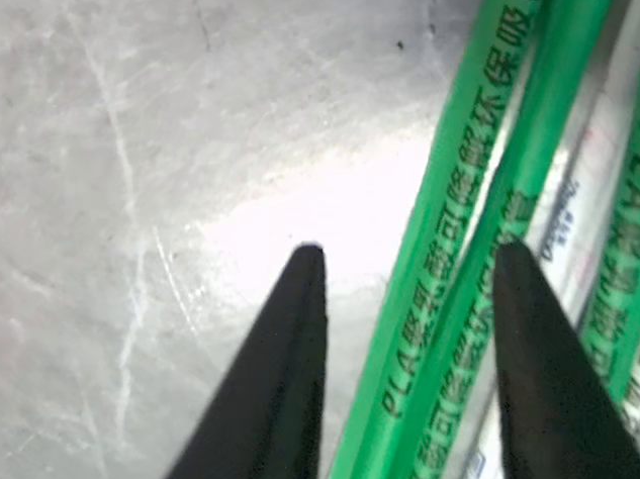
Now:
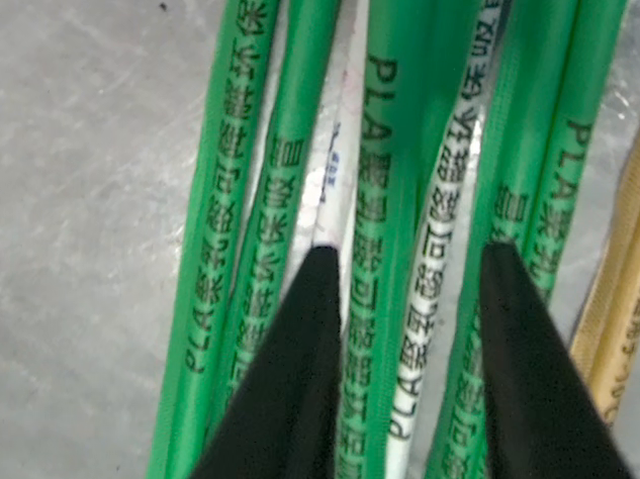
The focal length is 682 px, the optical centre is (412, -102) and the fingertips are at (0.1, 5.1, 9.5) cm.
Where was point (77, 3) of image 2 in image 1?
[313, 33]
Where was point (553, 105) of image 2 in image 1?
out of view
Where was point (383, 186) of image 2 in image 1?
[637, 257]
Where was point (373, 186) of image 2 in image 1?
[627, 255]
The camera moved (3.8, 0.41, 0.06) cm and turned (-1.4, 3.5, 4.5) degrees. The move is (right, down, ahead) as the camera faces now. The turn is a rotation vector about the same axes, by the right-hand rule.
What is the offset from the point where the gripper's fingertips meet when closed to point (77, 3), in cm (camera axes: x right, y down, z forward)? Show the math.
Match in image 1: (313, 33)
Lens distortion: small
With the camera's turn undone = (313, 33) rotated by (1.4, -3.5, -4.5) degrees = (281, 26)
Disparity in x = 281 - 77 = 204 px
Pixels from centre = 281 - 412 = -131 px
Depth = (focal length * move right - pixels from centre * move ahead) / disparity = (682 * 3.8 - (-131) * 0.06) / 204 = (2591.6 - (-7.86)) / 204 = 2599.46 / 204 = 12.7 cm
Right of the camera ≈ -6.2 cm
Down from the camera ≈ 1.8 cm
From the fingertips = (right, down, depth) - fingertips = (-6.2, 1.8, 12.7) - (0.1, 5.1, 9.5) = (-6.3, -3.3, 3.2) cm
Would closing now pinch that exact spot? no
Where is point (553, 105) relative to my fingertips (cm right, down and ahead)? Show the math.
Match in image 1: out of view, so can't triangulate
Estimated depth ≈ 11.7 cm
Right of the camera ≈ 2.4 cm
Down from the camera ≈ 3.3 cm
From the fingertips = (right, down, depth) - fingertips = (2.4, 3.3, 11.7) - (0.1, 5.1, 9.5) = (2.3, -1.8, 2.2) cm
Would closing now pinch that exact spot? no
